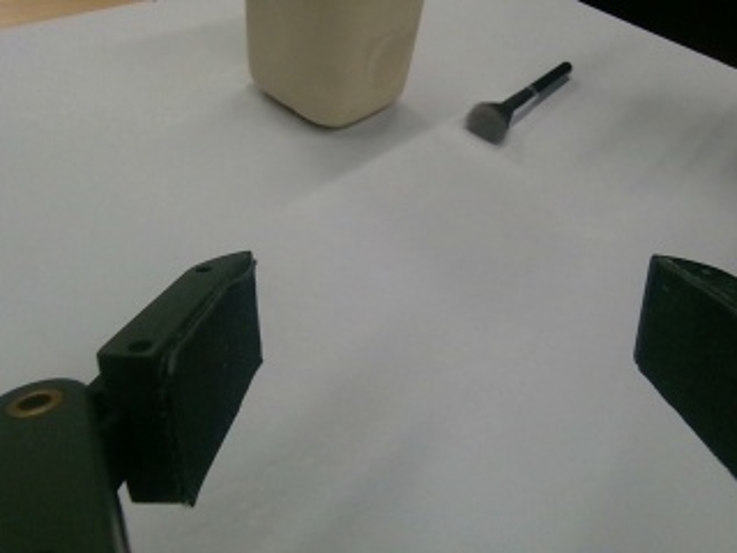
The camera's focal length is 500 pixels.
Say how much deeper the spot at (192, 144) sits than the spot at (666, 362).
0.192 meters
Say how much deeper the cup at pixel (335, 54) sits than the spot at (572, 408).
0.059 meters
Say how much deeper the spot at (295, 72) sits than the spot at (74, 362).
0.094 meters
